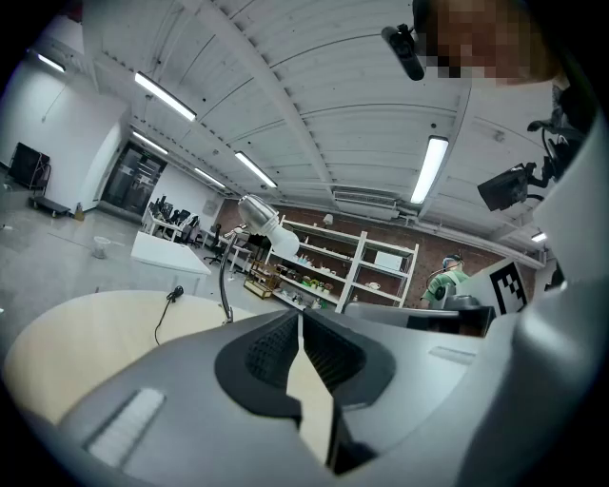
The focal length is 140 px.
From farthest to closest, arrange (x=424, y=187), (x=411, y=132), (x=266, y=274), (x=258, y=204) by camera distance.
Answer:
1. (x=266, y=274)
2. (x=424, y=187)
3. (x=411, y=132)
4. (x=258, y=204)

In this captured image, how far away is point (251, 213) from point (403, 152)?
2.326 meters

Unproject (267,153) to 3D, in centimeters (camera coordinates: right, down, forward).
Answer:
(-68.6, -189.2, 277.8)

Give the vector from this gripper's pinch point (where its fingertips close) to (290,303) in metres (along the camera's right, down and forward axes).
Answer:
(-0.202, 1.323, 2.847)

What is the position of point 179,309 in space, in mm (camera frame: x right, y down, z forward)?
(-517, 297, 472)

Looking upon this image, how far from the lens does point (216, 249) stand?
410.0 centimetres

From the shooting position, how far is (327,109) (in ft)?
4.594

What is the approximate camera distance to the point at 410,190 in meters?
2.173

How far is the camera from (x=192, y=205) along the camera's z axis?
4.648 meters

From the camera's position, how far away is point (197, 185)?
15.381 feet

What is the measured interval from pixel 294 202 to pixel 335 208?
4.633ft

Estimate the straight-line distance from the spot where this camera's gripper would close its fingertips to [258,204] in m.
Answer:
0.185

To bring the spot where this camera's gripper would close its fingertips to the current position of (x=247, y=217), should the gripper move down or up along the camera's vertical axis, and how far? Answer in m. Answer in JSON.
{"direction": "up", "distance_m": 0.093}

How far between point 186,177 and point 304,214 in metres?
4.786

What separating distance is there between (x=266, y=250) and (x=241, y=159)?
2.561 meters

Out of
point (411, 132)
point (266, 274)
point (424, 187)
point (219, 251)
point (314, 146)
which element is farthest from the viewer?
point (219, 251)

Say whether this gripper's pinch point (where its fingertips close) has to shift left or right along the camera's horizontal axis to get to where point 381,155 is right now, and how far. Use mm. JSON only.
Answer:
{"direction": "right", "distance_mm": 1211}

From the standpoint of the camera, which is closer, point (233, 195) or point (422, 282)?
point (422, 282)

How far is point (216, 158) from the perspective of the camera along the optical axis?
11.608ft

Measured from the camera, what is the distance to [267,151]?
2.701 meters

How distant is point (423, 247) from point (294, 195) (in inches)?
153.41

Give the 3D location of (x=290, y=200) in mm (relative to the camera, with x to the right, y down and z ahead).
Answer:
(-296, -1352, 4632)

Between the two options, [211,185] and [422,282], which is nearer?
[422,282]

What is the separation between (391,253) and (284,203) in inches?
138.05

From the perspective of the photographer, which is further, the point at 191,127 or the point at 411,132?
the point at 191,127

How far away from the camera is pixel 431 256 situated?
246.7 centimetres

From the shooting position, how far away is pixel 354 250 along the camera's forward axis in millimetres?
3242
